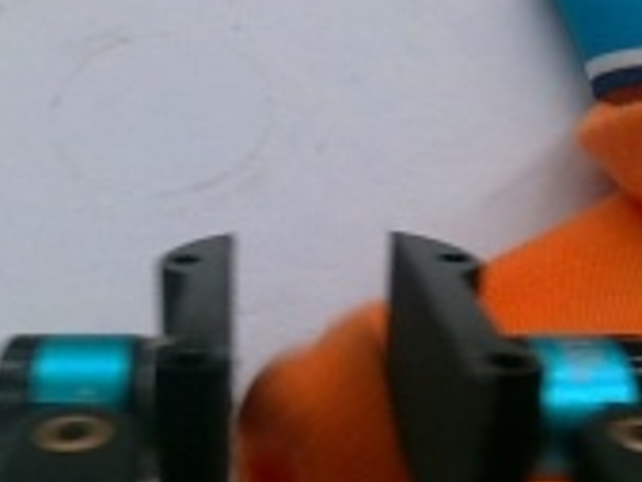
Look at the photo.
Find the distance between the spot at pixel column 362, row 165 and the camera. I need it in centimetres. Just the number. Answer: 18.0
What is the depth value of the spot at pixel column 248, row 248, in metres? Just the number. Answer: 0.166
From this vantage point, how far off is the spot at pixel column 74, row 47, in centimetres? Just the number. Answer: 19.8
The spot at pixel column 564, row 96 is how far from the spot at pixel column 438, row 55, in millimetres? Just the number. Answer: 30
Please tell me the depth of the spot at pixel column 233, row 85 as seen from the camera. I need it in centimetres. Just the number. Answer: 19.3
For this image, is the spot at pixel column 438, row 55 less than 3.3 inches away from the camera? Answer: nope
